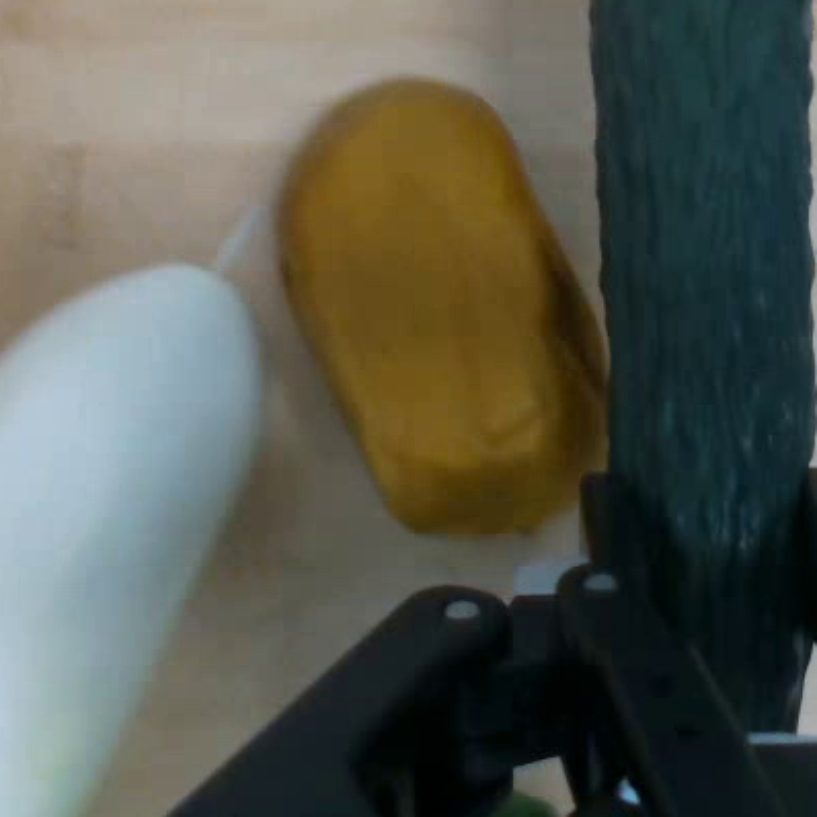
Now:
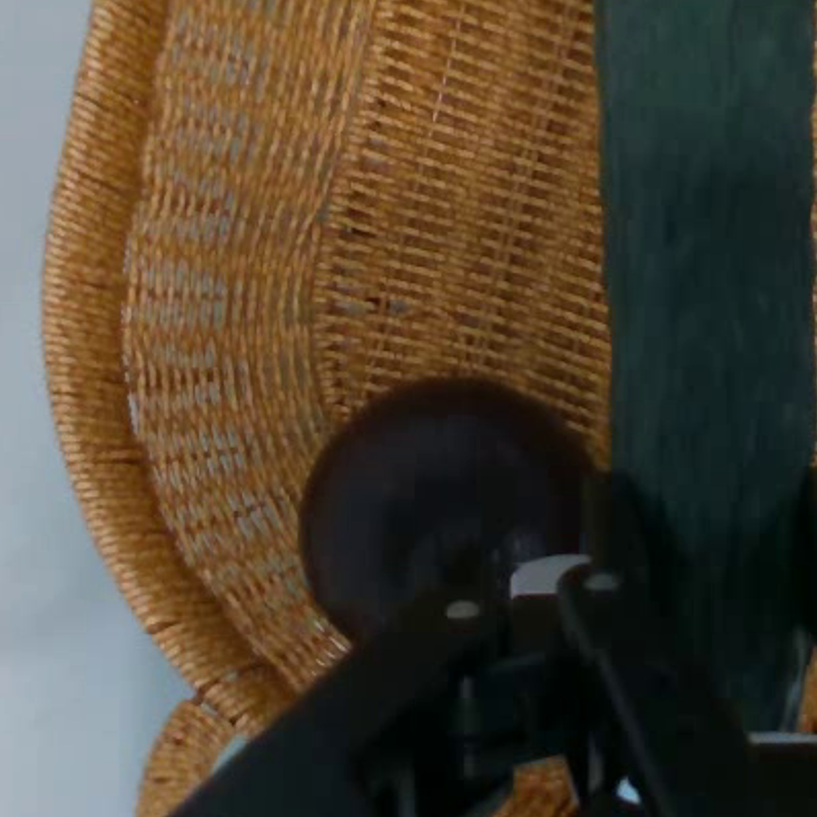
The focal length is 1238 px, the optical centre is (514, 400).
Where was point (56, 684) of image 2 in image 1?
out of view
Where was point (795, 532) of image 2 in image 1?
moved
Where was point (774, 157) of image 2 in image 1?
moved
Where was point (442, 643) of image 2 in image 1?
on the gripper
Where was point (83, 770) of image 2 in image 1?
out of view
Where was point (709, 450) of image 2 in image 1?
moved
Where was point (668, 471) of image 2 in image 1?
moved
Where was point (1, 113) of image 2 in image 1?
out of view
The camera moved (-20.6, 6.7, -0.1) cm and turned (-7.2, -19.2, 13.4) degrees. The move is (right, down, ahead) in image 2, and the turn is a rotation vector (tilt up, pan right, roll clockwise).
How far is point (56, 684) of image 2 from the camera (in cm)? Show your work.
Same point in image 1: out of view, so can't triangulate
Depth by eye ~ 41.6 cm
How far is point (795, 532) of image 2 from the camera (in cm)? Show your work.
Same point in image 1: it moved, so can't triangulate
Depth by eye ~ 18.4 cm
